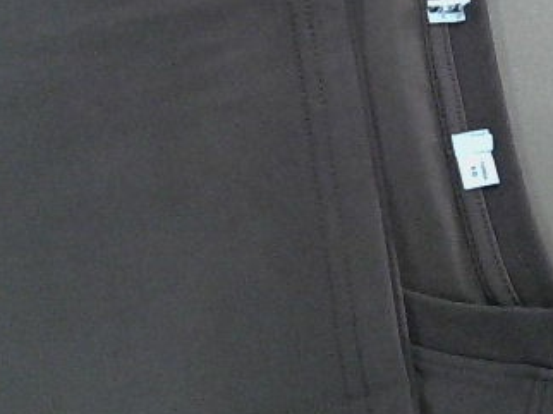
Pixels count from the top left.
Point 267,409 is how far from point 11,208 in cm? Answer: 11.6 cm.
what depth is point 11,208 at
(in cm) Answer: 29.6 cm.
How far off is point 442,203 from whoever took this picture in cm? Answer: 25.8 cm.
